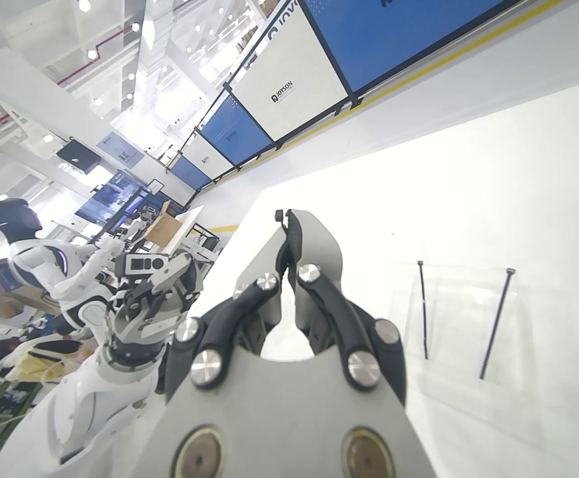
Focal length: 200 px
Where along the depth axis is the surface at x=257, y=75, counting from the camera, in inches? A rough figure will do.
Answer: 88 inches
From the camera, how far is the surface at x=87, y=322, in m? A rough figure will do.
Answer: 1.05 metres
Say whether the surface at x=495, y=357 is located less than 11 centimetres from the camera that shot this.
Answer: No
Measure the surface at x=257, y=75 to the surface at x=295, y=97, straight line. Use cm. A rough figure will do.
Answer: 47 centimetres
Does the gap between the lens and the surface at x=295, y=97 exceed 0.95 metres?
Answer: Yes
